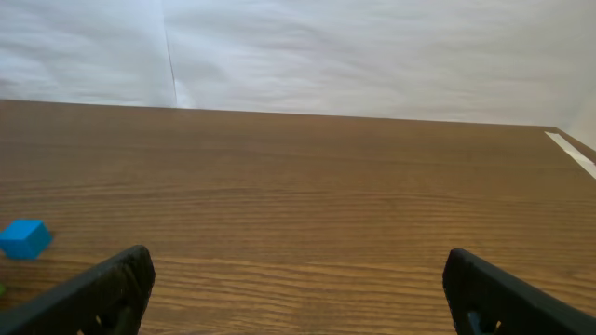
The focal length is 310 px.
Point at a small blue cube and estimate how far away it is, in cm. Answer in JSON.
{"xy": [25, 237], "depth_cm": 28.9}
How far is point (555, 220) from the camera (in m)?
0.39
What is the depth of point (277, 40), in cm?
56.2
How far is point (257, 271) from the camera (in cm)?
30.4
